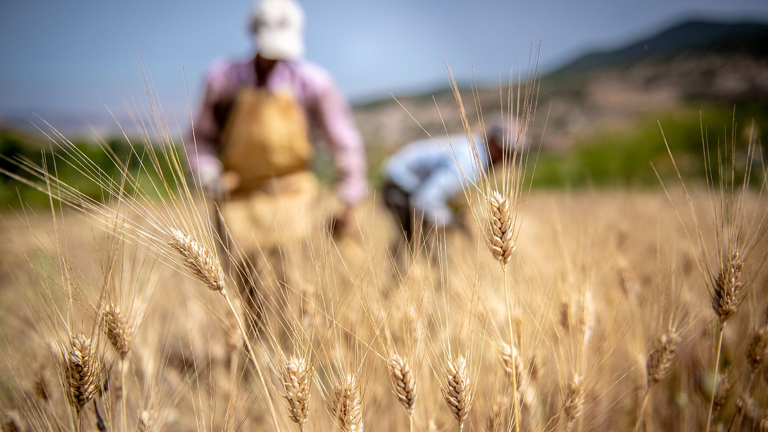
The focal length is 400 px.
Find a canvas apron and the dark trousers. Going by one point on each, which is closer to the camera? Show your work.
Canvas apron: pixel (267, 171), depth ~ 150.5 cm
Dark trousers: pixel (400, 208), depth ~ 248.5 cm
Compare the depths: 150.5 < 248.5
Answer: canvas apron
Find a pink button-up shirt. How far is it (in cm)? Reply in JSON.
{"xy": [306, 95], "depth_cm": 154.4}
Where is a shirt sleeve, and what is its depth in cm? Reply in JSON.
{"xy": [342, 144], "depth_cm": 158.8}
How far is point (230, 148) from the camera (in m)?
1.473
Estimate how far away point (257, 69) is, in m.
1.485
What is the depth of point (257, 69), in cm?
148.6
